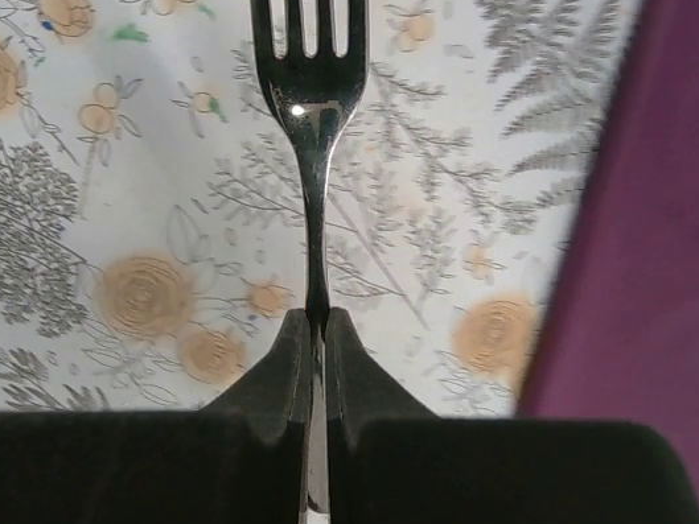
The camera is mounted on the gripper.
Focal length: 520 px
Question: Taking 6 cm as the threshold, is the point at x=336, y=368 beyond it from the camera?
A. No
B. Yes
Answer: B. Yes

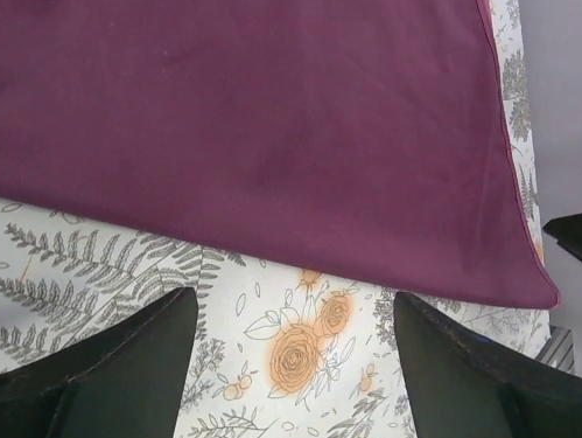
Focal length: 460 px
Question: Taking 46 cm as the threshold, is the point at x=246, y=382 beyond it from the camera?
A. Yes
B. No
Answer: B. No

